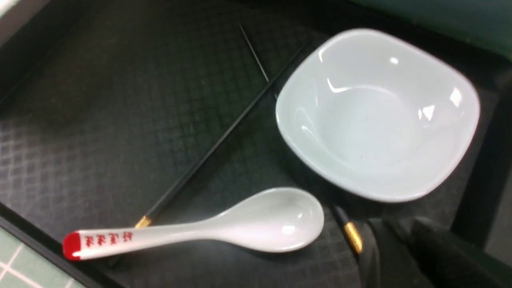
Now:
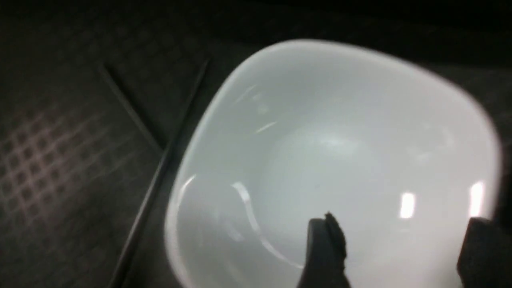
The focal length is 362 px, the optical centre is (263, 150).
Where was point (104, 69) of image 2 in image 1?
[240, 28]
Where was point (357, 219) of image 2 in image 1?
[383, 141]
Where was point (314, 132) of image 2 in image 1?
[368, 89]
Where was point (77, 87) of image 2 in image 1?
[219, 32]
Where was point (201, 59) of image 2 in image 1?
[305, 38]
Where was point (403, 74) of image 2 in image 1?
[430, 62]
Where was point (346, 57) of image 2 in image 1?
[400, 47]
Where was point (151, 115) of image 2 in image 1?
[264, 59]
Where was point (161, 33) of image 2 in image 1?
[283, 18]
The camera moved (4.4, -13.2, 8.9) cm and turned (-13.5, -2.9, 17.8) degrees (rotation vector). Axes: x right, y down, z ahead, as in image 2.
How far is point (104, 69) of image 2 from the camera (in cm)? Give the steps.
Match in image 1: (240, 28)
Lens distortion: small
Without the rotation = (240, 28) rotated by (13.5, 2.9, -17.8) degrees = (202, -63)
Shift in y = -63 - 69 = -132 px
Pixels from centre = -63 - 150 = -213 px
Depth = (focal length * move down - pixels from centre * move ahead) / shift = (362 * (-13.2) - (-213) * 8.9) / (-132) = (-4778.4 - (-1895.7)) / (-132) = -2882.7 / (-132) = 21.8 cm
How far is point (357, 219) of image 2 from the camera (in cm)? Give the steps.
Match in image 1: (383, 141)
Lens distortion: small
Without the rotation = (383, 141) rotated by (13.5, 2.9, -17.8) degrees = (387, 11)
Shift in y = 11 - 219 = -208 px
Pixels from centre = 11 - 150 = -139 px
Depth = (focal length * move down - pixels from centre * move ahead) / shift = (362 * (-13.2) - (-139) * 8.9) / (-208) = (-4778.4 - (-1237.1)) / (-208) = -3541.3 / (-208) = 17.0 cm
